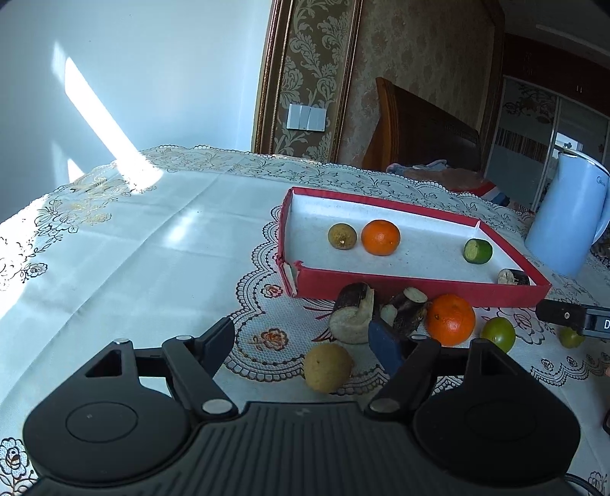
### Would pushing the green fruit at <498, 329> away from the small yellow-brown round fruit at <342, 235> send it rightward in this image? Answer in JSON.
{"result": "yes"}

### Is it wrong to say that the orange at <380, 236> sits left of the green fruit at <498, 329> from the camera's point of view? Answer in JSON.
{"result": "no"}

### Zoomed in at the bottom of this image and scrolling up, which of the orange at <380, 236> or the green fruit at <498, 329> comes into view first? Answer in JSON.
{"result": "the green fruit"}

